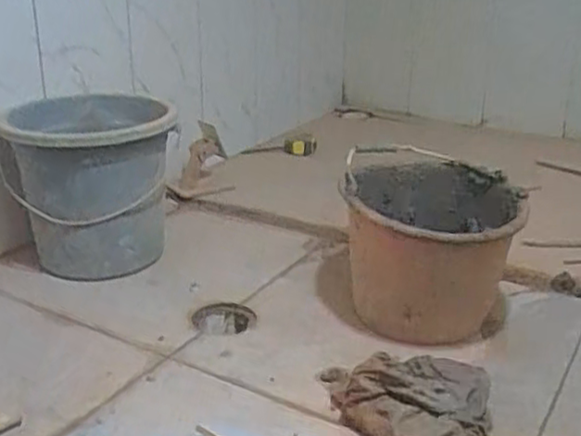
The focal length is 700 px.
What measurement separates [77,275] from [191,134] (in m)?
0.64

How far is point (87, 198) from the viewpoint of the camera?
1.24 m

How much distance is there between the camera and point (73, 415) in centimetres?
92.1

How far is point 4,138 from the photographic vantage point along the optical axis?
1.20 meters

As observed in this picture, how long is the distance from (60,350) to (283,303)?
371 millimetres

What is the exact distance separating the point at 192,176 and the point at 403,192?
0.77 metres

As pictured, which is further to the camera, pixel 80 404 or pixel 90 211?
pixel 90 211

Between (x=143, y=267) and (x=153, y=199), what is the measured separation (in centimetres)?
13.3

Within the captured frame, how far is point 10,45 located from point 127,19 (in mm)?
391

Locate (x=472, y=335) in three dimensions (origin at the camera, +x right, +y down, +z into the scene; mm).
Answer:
(282, 182, 1102)

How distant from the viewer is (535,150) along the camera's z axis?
2116 millimetres

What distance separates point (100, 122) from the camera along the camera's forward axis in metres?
1.42

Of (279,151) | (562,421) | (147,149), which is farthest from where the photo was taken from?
(279,151)

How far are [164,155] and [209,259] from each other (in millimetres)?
290

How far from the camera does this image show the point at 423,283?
102.5cm

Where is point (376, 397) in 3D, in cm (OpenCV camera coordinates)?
(10.8, 22.5, 88.8)

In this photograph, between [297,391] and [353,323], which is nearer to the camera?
[297,391]

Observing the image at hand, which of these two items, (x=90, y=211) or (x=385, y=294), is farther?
(x=90, y=211)

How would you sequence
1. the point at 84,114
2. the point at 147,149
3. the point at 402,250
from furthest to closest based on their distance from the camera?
the point at 84,114 > the point at 147,149 > the point at 402,250

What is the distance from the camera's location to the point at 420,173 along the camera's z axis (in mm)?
1244

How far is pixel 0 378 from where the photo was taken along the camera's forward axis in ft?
3.24

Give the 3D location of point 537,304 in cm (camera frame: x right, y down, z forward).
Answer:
(41.7, 14.6, 120.0)

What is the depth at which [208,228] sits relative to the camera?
5.284ft
